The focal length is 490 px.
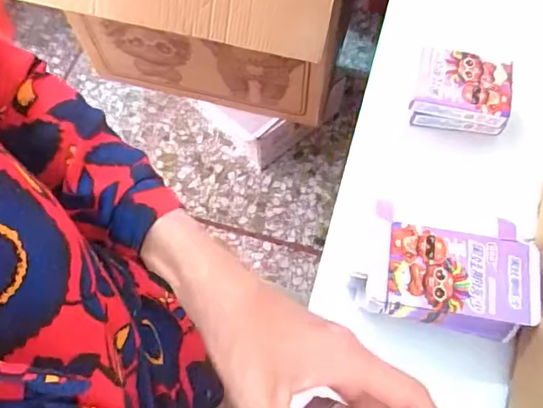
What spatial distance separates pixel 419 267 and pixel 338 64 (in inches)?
39.10

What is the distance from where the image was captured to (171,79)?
3.355 feet

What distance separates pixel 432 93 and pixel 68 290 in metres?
0.36

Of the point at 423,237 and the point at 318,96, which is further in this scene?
the point at 318,96

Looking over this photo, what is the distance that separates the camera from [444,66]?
1.514ft

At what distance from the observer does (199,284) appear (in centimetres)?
25.5

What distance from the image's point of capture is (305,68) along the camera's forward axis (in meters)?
0.89

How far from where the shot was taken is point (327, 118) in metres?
1.24

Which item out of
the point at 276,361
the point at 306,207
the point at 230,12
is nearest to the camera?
the point at 276,361

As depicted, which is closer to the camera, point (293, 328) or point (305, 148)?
point (293, 328)

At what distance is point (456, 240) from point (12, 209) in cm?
31.2

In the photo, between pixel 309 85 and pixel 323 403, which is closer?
pixel 323 403

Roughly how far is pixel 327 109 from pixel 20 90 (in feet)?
3.25

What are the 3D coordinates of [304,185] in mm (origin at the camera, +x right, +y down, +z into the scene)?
(80, -44, 1166)

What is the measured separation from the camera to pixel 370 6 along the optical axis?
1375mm

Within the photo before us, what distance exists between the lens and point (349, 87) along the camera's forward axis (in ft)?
4.13

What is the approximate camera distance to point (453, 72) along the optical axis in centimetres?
46.0

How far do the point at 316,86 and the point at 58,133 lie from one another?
694mm

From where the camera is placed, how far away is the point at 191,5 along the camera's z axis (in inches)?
27.89

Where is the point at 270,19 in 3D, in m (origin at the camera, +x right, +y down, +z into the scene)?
(-0.002, -0.262, 0.691)

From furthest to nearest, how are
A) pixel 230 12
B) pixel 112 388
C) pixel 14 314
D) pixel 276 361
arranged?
pixel 230 12 → pixel 112 388 → pixel 276 361 → pixel 14 314

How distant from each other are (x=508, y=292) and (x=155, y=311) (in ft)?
0.93

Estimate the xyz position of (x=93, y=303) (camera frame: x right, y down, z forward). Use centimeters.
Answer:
(-9.2, 5.1, 25.1)
